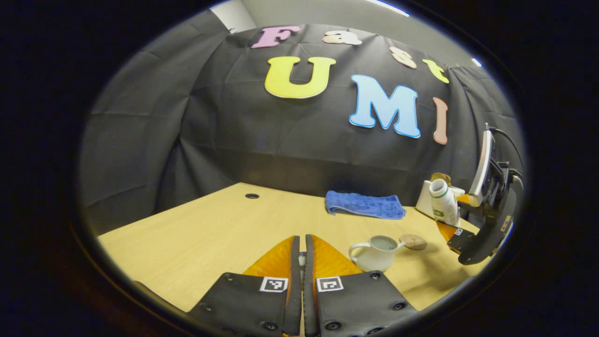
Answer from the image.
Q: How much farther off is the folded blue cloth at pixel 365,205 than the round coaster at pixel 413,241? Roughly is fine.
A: The folded blue cloth at pixel 365,205 is farther by 25 centimetres.
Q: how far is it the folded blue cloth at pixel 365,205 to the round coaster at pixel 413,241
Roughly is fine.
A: Just about 27 centimetres.
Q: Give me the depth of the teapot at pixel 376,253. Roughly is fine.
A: Around 20 centimetres.
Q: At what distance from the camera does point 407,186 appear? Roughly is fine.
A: Estimated at 61 centimetres.
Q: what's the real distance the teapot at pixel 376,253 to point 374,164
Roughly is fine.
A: Straight line: 51 centimetres.
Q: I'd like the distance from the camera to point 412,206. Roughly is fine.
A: It's 61 centimetres away.
